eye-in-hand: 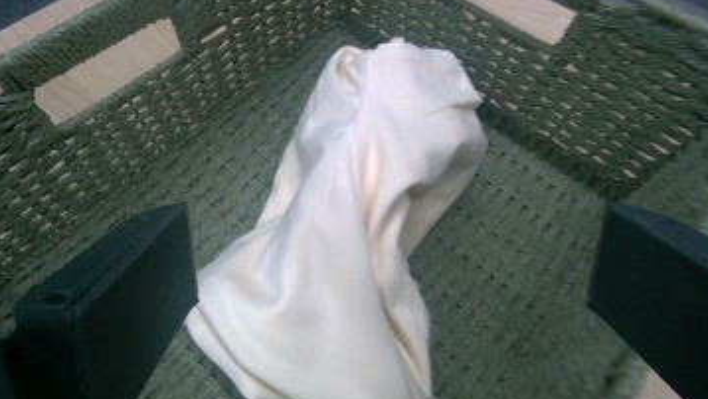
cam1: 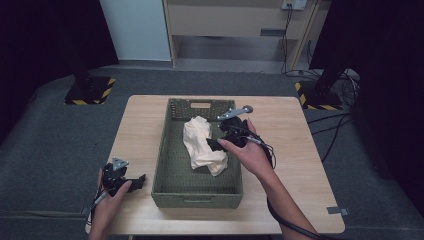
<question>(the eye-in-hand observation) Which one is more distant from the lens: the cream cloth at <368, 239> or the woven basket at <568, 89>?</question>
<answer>the woven basket</answer>
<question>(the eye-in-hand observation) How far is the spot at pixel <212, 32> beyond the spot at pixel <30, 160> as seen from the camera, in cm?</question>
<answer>3.9 cm</answer>
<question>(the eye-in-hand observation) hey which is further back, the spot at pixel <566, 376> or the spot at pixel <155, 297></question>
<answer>the spot at pixel <566, 376></answer>
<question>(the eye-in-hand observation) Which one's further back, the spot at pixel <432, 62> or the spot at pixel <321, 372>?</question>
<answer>the spot at pixel <432, 62></answer>
